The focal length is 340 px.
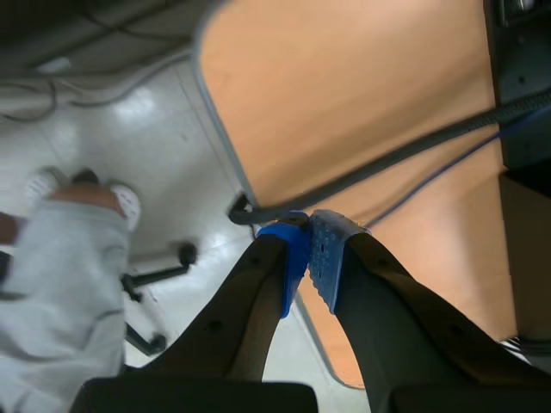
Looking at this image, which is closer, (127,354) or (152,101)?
(152,101)

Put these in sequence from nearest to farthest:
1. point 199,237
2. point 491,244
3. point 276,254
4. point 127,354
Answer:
point 276,254
point 491,244
point 199,237
point 127,354

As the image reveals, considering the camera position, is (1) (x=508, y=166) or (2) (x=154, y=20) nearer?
(1) (x=508, y=166)

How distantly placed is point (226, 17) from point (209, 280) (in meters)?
1.077

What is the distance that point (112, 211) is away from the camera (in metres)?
0.621

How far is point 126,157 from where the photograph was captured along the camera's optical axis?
105.7 centimetres

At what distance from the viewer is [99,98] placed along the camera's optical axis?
0.986m

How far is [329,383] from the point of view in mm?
1477

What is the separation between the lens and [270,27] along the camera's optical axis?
27.5 centimetres

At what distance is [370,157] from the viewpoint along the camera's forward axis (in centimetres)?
32.3

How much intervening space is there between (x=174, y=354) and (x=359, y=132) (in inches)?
11.28

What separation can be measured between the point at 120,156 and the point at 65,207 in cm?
54.3

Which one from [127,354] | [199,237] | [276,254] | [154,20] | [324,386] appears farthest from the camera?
[324,386]

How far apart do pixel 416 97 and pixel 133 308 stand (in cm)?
128.1

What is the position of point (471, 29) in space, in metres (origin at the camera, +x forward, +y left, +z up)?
(0.280, -0.162, 0.154)

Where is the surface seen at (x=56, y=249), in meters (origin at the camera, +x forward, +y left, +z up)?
(0.556, 0.367, -0.062)

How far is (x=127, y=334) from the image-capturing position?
115.3cm

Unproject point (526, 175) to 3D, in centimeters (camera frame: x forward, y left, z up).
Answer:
(30.7, -22.7, 3.5)

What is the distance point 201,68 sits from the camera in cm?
28.7

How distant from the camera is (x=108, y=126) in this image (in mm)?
1017

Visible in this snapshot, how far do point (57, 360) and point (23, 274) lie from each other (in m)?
0.170

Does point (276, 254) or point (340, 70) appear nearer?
point (276, 254)

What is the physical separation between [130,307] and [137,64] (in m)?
0.867
